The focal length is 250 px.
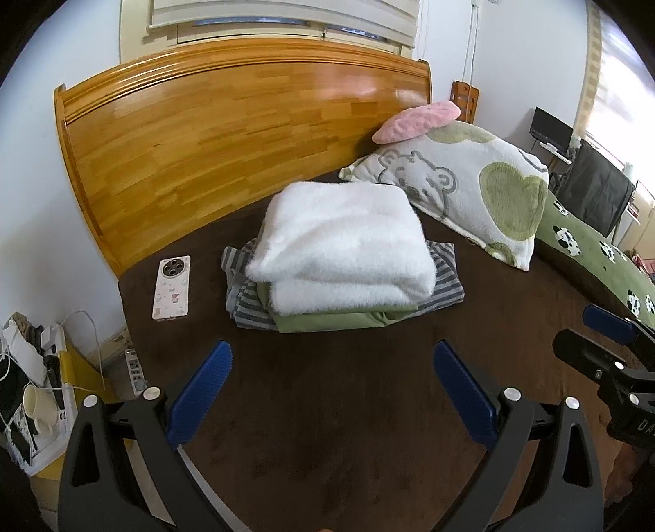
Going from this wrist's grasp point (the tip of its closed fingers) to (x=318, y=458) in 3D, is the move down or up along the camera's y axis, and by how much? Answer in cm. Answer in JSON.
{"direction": "down", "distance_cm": 23.0}

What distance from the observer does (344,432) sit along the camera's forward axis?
309 mm

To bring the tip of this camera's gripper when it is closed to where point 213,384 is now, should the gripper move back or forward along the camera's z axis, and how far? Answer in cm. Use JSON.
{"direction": "back", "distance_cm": 3.8}

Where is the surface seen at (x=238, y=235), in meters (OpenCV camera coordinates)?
(-0.215, -0.080, 0.570)

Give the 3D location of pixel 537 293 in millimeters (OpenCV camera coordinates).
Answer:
(575, 66, 513)

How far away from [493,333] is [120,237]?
0.857 meters

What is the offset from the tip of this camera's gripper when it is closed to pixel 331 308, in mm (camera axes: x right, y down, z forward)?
(5, 21, 223)

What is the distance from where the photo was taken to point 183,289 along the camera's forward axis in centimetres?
44.5

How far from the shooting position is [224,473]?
0.793ft

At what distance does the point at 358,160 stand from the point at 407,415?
2.686ft

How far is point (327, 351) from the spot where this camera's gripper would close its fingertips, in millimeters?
291

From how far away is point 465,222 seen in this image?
643mm

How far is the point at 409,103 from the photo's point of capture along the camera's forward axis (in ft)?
3.141

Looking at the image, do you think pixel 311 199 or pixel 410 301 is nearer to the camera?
pixel 410 301

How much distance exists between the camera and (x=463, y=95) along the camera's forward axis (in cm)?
142.6

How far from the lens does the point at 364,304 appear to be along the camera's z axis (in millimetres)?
352

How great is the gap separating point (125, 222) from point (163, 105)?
276 mm

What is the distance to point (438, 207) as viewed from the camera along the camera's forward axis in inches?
27.08

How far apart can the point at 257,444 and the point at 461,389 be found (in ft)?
1.061

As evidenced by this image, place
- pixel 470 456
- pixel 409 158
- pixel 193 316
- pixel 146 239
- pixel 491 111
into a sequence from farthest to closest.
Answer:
pixel 491 111 > pixel 409 158 > pixel 146 239 > pixel 193 316 > pixel 470 456

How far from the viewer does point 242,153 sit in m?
0.585

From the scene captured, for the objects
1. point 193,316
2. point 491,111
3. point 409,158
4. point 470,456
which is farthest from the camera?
point 491,111

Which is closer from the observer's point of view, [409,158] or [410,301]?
[410,301]

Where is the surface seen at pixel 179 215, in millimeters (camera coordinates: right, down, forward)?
(-372, -134, 537)

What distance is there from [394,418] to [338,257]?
0.254 meters

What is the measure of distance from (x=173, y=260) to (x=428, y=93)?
54.14 inches
